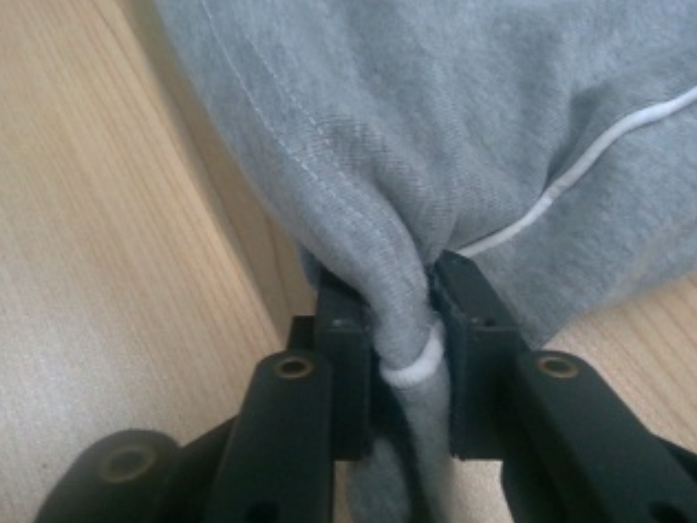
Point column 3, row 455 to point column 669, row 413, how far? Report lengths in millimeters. Roughly 148mm in a straight line.
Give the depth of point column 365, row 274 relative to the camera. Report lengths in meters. About 0.084m from the camera.
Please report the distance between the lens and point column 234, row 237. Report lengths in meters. 0.120m or so.
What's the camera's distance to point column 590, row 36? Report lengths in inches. Approximately 4.9in.
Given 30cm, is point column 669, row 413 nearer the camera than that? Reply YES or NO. YES
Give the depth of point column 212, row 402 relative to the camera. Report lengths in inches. The camera is 4.2in from point column 212, row 402.
